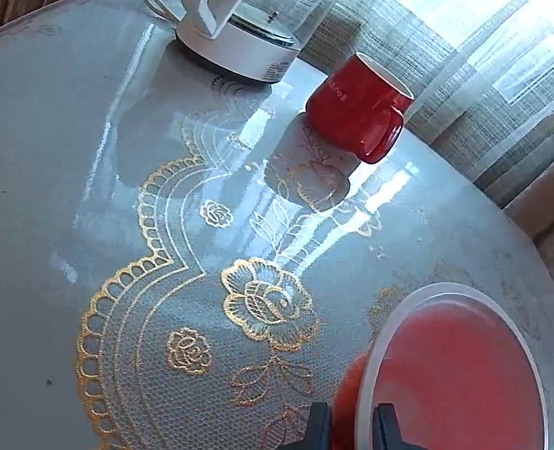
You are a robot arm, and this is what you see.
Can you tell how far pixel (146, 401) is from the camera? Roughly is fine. 122 millimeters.
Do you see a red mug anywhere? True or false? True.
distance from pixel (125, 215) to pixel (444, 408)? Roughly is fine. 188 millimeters.
